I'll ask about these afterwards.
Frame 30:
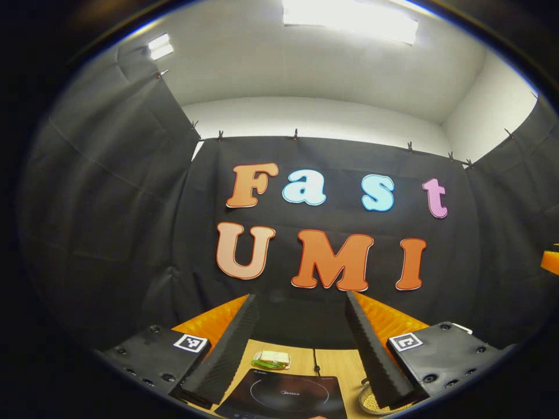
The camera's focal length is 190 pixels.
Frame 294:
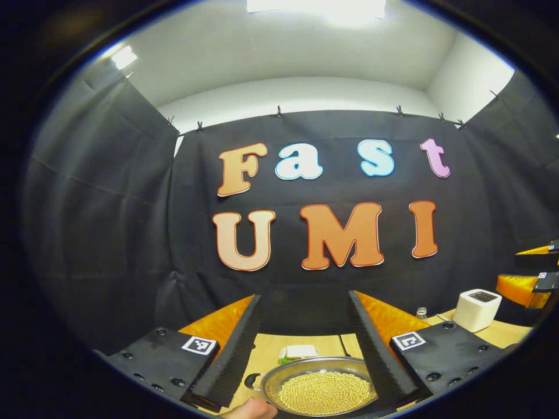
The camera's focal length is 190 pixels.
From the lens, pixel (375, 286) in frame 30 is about 67 cm away.
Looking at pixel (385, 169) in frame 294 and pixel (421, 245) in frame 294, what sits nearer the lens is pixel (421, 245) in frame 294.
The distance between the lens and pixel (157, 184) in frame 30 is 81 cm.
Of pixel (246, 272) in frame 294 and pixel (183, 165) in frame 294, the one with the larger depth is pixel (183, 165) in frame 294.
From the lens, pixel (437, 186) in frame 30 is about 74 cm away.
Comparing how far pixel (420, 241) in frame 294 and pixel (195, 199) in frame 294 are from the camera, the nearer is pixel (420, 241) in frame 294.
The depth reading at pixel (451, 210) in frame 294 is 60 cm.
